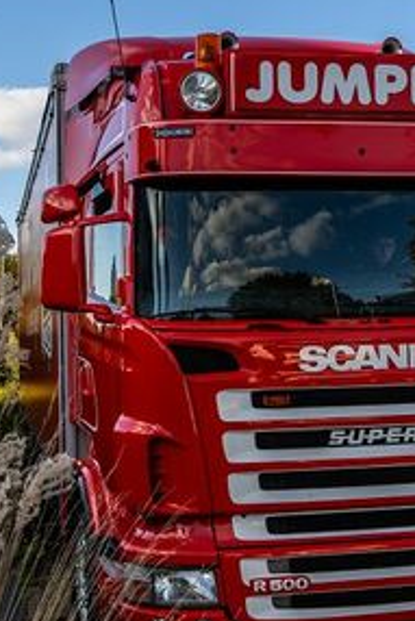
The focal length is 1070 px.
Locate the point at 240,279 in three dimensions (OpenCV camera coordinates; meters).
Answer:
(0.15, -0.14, 4.87)

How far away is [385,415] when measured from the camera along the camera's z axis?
478 cm

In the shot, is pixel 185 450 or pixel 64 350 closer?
pixel 185 450

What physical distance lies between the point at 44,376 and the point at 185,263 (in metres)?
3.37

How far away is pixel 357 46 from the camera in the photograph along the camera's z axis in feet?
20.9

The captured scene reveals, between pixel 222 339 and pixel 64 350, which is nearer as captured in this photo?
pixel 222 339

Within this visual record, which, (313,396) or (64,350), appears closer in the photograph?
(313,396)

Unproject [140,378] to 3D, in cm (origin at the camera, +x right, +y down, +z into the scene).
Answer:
(-30, 30, 471)

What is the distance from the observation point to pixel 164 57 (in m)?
5.83

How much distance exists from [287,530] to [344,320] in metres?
0.96

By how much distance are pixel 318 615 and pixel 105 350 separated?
156cm

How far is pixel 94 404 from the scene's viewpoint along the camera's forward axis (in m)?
5.47

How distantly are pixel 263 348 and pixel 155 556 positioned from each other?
100cm

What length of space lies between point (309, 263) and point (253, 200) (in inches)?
15.3

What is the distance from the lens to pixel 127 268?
16.2ft

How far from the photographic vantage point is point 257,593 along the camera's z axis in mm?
4658

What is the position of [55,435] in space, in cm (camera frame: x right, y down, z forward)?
(-98, 81, 693)

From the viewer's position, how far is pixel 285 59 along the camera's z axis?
16.6ft

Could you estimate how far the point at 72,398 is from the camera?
639cm

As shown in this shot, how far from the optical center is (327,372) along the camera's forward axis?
15.4 feet

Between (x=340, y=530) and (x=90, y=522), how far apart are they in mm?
1193
